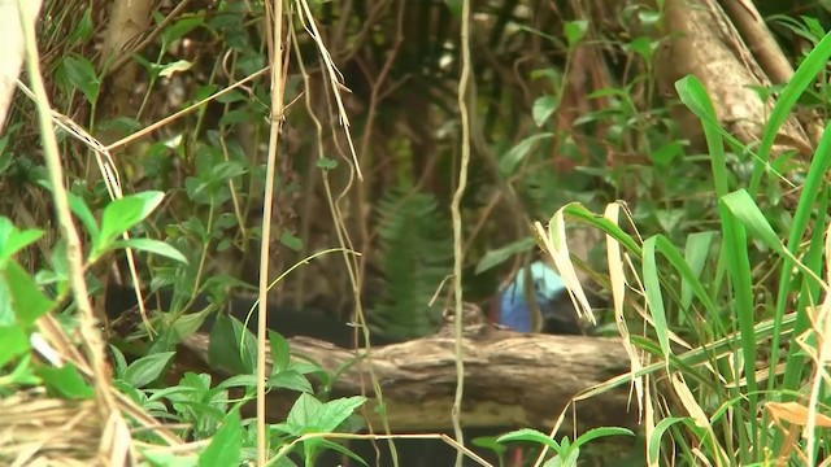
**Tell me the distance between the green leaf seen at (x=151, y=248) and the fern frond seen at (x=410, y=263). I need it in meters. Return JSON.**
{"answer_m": 2.33}

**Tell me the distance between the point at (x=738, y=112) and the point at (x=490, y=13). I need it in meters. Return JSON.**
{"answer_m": 1.04}

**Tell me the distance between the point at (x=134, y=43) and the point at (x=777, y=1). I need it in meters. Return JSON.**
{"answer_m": 1.48}

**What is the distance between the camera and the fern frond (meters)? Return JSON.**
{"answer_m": 4.59}

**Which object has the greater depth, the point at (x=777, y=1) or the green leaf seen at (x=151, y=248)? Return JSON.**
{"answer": "point at (x=777, y=1)"}

